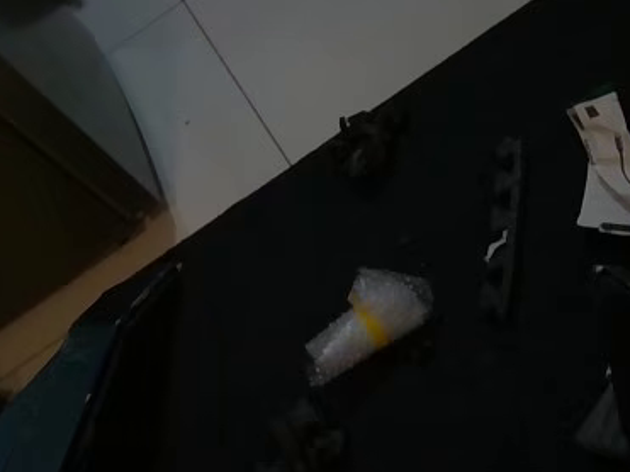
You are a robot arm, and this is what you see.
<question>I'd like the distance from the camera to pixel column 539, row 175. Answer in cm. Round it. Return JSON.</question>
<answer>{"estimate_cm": 66}</answer>
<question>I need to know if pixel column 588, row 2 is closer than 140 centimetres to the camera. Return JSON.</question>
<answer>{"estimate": true}</answer>
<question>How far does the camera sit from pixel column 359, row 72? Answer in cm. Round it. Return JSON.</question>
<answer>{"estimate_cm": 84}</answer>
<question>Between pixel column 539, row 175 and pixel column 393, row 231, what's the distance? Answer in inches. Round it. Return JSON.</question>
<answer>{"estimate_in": 6}</answer>
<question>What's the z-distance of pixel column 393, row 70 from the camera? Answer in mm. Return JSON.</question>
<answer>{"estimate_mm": 824}</answer>
